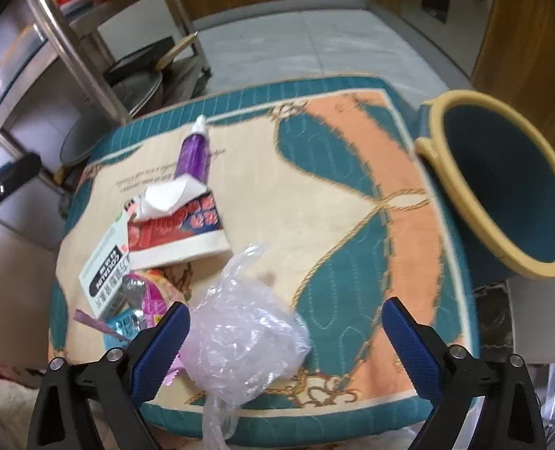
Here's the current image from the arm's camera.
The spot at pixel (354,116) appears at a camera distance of 249 mm.
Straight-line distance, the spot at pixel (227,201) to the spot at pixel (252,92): 175 mm.
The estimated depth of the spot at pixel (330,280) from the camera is 183 mm.
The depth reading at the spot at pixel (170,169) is 270 mm.
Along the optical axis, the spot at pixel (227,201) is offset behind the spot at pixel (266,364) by 91 mm.
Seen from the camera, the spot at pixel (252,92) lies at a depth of 299 mm.
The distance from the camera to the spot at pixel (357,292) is 174 mm.
